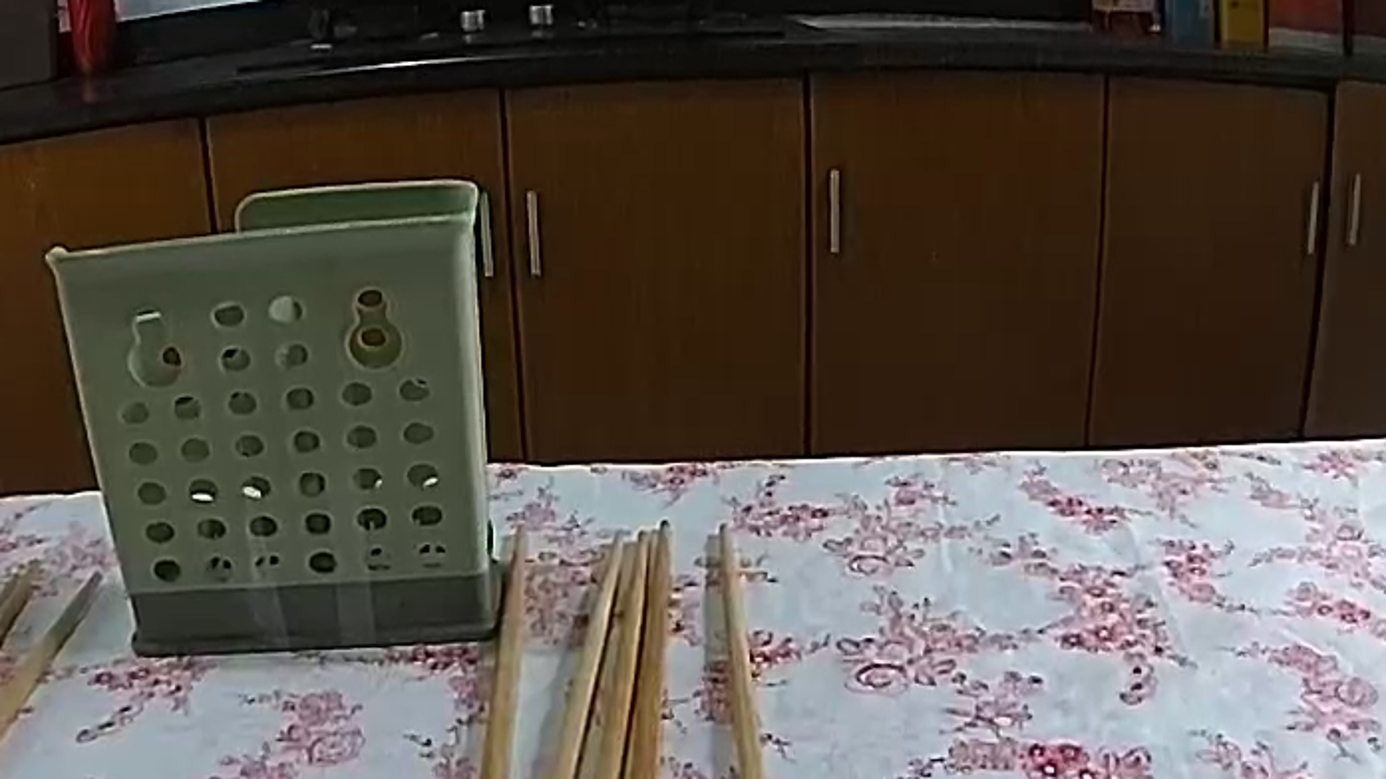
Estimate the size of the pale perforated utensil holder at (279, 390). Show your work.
Real size ≈ 15.4 cm
Edges: (262, 194), (283, 646)
Size in pixels = sqrt((283 - 262)^2 + (646 - 194)^2) = 452 px
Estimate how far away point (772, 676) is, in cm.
37.8
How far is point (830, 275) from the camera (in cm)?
152.9
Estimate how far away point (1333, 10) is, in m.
1.539
